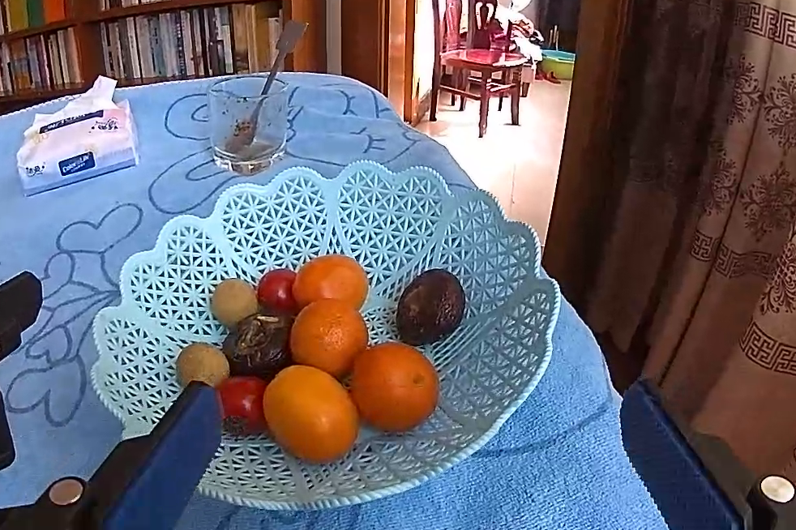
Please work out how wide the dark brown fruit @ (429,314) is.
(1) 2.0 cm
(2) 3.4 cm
2
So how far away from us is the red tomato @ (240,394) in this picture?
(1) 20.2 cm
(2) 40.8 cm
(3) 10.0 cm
1
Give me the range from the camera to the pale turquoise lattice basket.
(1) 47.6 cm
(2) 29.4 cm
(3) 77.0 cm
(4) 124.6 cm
2
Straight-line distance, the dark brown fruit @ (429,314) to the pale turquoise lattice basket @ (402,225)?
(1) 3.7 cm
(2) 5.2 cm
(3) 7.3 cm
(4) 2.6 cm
3
